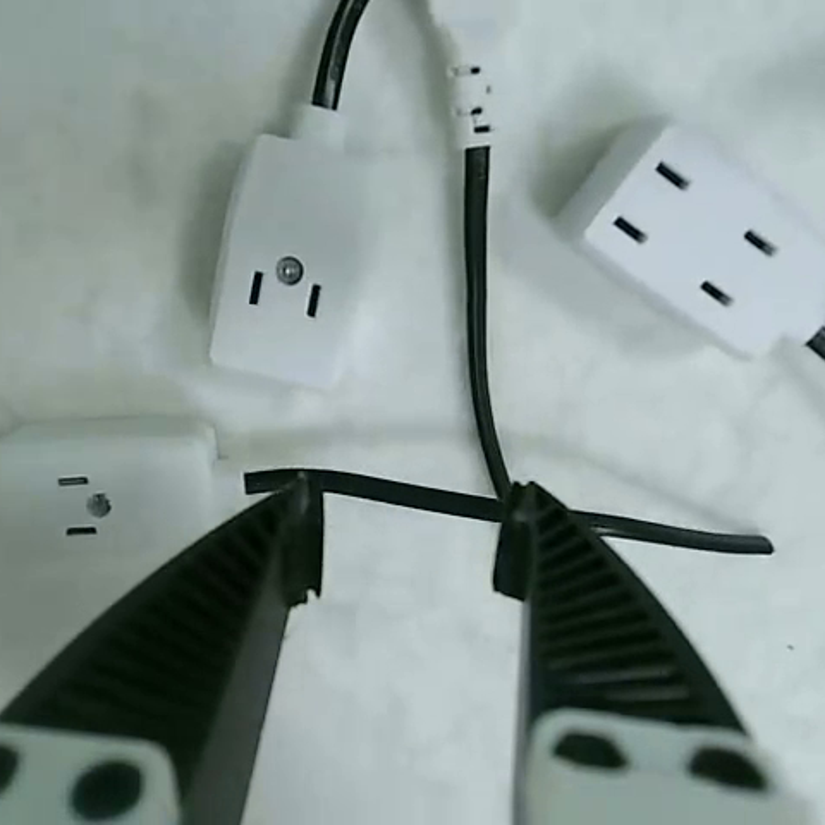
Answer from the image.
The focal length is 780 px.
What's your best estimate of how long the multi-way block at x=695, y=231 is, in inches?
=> 2.2 in.
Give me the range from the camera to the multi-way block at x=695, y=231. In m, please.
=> 0.152 m.
